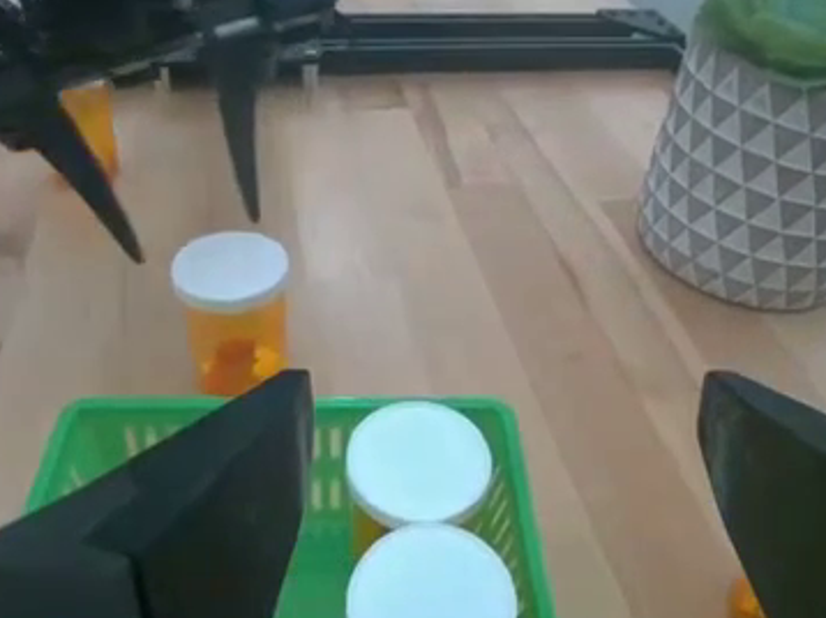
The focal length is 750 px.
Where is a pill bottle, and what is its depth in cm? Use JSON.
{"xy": [231, 266], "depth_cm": 29.3}
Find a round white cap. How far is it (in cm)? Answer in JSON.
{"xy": [416, 462], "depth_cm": 22.9}
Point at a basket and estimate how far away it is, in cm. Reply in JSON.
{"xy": [114, 427], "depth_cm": 25.0}
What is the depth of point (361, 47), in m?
0.576
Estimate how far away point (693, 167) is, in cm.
38.4
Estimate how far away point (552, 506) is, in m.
0.300
